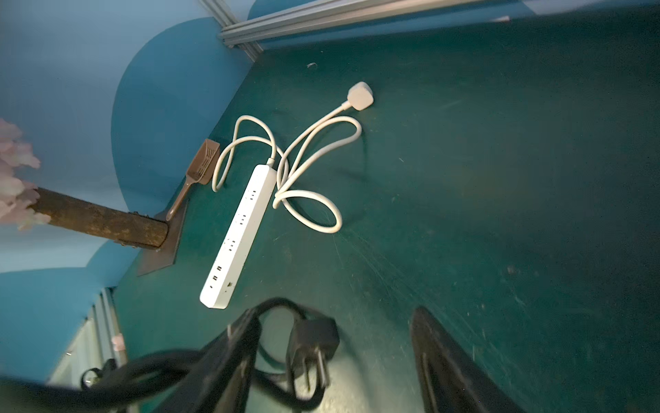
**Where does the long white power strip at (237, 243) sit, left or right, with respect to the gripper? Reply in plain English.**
The long white power strip at (237, 243)? left.

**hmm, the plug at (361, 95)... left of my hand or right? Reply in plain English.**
Right.

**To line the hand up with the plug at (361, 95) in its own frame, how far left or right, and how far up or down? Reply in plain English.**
Move the gripper 45 millimetres to the right and 57 millimetres up.

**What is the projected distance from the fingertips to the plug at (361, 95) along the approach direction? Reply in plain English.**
Approx. 322 millimetres.

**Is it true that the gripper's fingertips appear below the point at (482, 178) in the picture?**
Yes.

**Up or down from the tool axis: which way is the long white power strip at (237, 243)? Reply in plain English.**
Go down.

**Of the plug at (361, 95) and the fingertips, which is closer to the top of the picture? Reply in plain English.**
The plug at (361, 95) is closer to the top edge than the fingertips.

